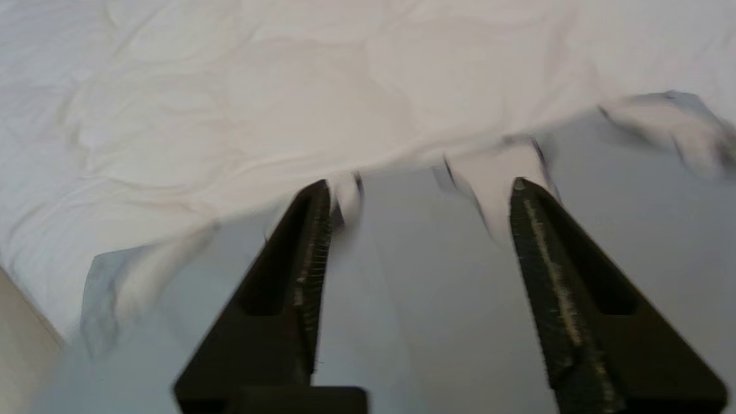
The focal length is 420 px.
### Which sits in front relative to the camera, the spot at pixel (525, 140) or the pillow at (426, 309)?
the pillow at (426, 309)

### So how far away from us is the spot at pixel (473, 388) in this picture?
33.3 cm

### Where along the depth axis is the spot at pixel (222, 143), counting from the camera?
51.9 cm

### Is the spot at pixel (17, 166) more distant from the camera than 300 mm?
yes

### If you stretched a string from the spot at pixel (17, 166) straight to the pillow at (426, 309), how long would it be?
56.2 cm

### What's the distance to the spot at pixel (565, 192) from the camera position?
39.9 cm

